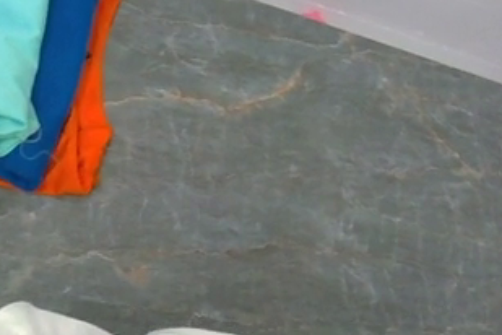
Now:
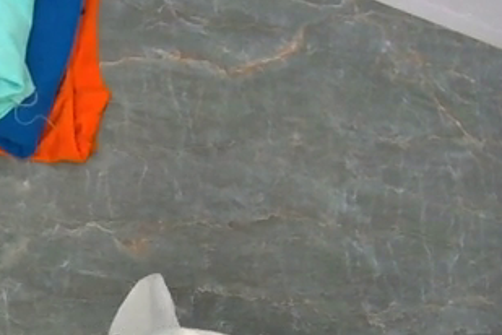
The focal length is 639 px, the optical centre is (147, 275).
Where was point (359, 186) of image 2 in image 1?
[356, 215]
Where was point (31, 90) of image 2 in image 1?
[36, 127]
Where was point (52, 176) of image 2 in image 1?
[57, 207]
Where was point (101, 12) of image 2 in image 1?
[106, 56]
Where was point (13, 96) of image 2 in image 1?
[18, 133]
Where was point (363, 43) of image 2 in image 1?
[359, 79]
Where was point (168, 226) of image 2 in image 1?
[166, 255]
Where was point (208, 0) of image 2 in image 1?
[209, 43]
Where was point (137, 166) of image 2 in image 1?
[138, 198]
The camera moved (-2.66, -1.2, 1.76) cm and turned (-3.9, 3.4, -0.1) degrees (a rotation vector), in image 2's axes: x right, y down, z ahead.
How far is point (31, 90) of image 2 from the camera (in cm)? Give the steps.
Same point in image 1: (36, 127)
Lens distortion: small
Without the rotation = (36, 127) rotated by (3.9, -3.4, 0.1) degrees = (-6, 78)
Parallax in x = -6 − 31 = -37 px
Pixels from centre = -6 − 147 = -153 px
Depth = (focal length × move right − pixels from centre × move ahead) ÷ parallax = (639 × (-2.66) − (-153) × 1.76) ÷ (-37) = (-1699.74 − (-269.28)) ÷ (-37) = -1430.46 ÷ (-37) = 38.7 cm
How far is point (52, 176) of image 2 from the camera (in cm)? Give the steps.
Same point in image 1: (57, 207)
Lens distortion: small
Without the rotation = (57, 207) rotated by (3.9, -3.4, 0.1) degrees = (17, 161)
Parallax in x = 17 − 52 = -35 px
Pixels from centre = 17 − 147 = -130 px
Depth = (focal length × move right − pixels from centre × move ahead) ÷ parallax = (639 × (-2.66) − (-130) × 1.76) ÷ (-35) = (-1699.74 − (-228.8)) ÷ (-35) = -1470.94 ÷ (-35) = 42.0 cm
